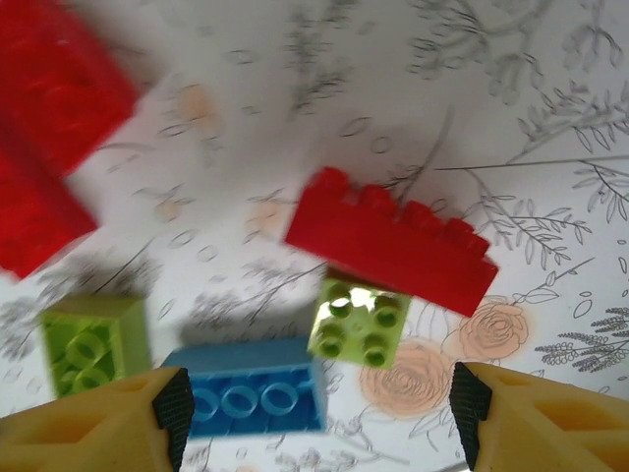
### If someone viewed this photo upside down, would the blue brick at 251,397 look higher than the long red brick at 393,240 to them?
yes

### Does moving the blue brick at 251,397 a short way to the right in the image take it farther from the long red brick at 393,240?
no

